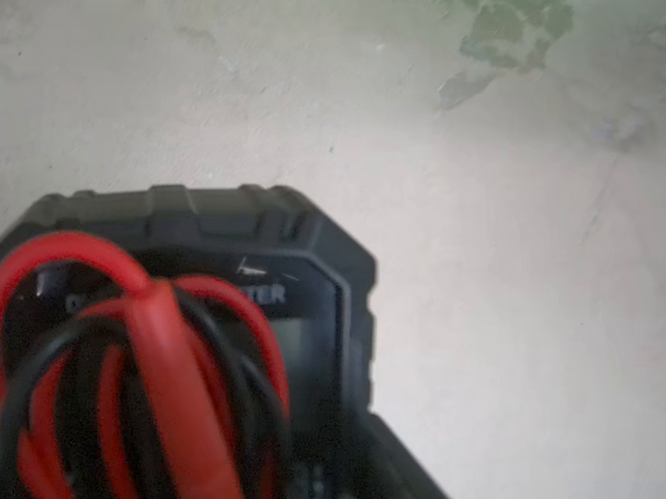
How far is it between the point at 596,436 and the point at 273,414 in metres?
0.257

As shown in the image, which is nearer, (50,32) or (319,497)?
(319,497)

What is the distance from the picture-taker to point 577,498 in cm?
29.0

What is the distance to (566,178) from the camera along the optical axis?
281mm

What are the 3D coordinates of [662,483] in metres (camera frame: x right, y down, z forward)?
(0.148, 0.101, 0.312)

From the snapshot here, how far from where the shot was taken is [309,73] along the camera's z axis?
0.216 metres

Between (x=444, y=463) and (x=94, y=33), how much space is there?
0.776 feet

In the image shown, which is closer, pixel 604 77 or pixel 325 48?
pixel 325 48

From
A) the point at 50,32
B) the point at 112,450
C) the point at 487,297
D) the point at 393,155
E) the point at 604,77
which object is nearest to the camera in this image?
the point at 112,450

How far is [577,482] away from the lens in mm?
290

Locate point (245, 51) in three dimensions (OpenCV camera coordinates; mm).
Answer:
(-37, -82, 202)

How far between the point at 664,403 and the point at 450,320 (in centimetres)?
12.3

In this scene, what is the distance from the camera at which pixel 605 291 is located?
0.294 meters

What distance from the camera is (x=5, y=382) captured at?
0.065 m

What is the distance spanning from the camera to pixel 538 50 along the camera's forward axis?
0.271m

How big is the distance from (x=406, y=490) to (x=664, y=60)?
1.011 ft

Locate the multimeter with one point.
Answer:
(185, 218)

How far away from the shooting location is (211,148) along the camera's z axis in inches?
7.77
